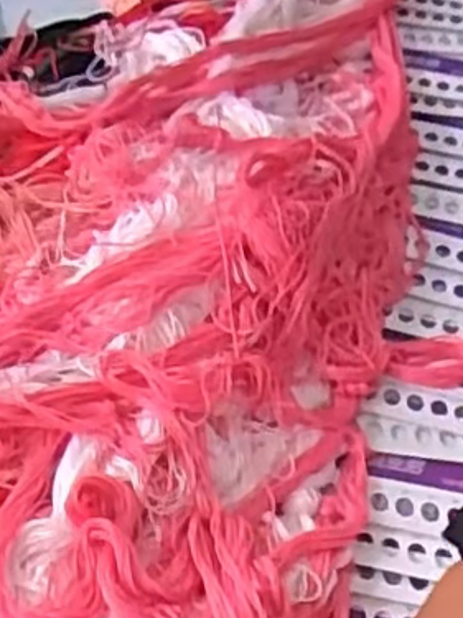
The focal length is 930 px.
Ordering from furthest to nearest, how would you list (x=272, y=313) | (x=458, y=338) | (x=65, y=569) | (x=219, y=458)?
(x=458, y=338) > (x=272, y=313) > (x=219, y=458) > (x=65, y=569)

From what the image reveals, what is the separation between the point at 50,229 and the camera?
55.9cm

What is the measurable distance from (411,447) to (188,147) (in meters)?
0.223

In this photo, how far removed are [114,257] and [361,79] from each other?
277 mm

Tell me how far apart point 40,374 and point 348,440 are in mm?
173

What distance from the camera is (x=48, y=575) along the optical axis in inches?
16.26

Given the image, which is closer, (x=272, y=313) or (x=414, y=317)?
(x=272, y=313)

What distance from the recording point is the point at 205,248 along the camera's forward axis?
528 millimetres

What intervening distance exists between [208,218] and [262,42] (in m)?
0.192

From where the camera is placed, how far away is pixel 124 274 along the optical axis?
20.14 inches

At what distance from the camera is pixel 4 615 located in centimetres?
38.9

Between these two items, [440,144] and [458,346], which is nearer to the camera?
[458,346]

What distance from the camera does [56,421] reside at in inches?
18.02

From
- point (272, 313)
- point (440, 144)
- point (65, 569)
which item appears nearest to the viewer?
point (65, 569)

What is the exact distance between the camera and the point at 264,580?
0.437 metres

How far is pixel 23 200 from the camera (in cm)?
56.8

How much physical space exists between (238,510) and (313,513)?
44 mm

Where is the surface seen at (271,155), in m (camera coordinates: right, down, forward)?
(0.023, -0.090, 0.573)

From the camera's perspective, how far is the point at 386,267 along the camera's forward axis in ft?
1.979

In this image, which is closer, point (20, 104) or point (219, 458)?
point (219, 458)

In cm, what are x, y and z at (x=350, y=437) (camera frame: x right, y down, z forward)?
(6.5, 7.2, 52.3)

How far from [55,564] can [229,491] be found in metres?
0.099

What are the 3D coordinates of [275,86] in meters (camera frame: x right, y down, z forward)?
(0.029, -0.151, 0.666)
